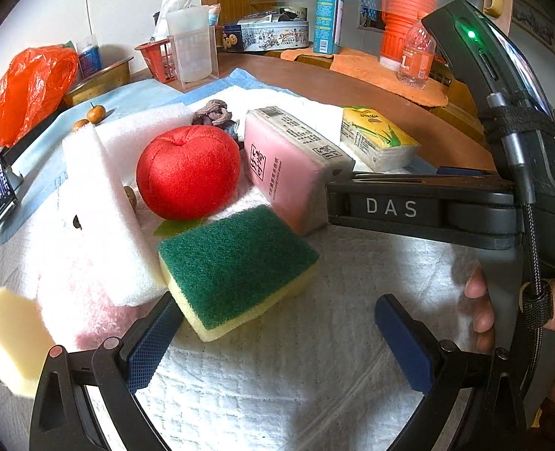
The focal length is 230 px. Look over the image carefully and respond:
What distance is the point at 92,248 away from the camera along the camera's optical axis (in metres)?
0.070

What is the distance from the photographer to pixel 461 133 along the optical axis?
0.251m

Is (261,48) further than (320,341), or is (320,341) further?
(261,48)

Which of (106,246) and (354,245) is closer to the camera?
(106,246)

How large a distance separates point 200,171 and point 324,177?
60mm

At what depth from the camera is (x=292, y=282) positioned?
0.088 m

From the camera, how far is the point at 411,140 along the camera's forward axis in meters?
0.160

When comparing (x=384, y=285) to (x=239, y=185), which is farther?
(x=239, y=185)

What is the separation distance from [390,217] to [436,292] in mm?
76

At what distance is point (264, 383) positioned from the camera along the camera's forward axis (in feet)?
0.285

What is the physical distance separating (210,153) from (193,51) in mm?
319

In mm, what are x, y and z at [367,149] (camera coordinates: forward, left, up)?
(163, -69, 59)

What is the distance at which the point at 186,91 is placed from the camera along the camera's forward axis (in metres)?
0.306

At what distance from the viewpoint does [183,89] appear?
12.32 inches

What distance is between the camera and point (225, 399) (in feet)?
0.267

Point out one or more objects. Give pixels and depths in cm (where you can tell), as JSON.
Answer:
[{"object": "white mat", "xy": [320, 401], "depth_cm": 8.1}, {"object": "pink tissue pack", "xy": [290, 165], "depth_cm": 11.0}, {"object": "red plush apple", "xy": [189, 171], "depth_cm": 10.6}, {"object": "pink-white plush", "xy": [76, 311]}, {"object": "yellow sponge", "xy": [9, 337]}, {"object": "yellow tissue pack", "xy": [376, 137], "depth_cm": 15.3}]

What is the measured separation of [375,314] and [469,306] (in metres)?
0.073

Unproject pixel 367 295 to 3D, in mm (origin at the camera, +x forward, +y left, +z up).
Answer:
(113, -48, -37)
